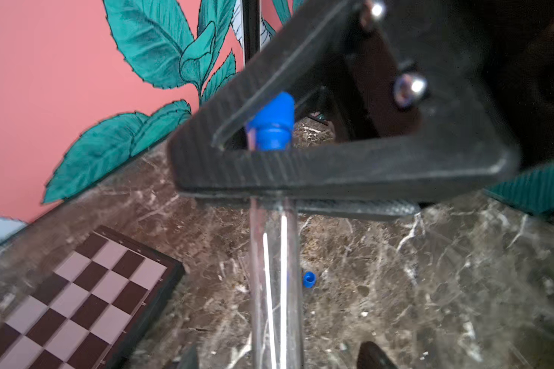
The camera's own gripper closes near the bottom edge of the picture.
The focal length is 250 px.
**sideways and vertical correction to aim the gripper at the blue stopper at pixel <274, 122>, in m? Format: JSON Positive means right and down.**
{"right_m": 0.00, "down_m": -0.08}

**From the camera, how far is the blue stopper at pixel <274, 122>, in m? Format: JSON**
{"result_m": 0.08}

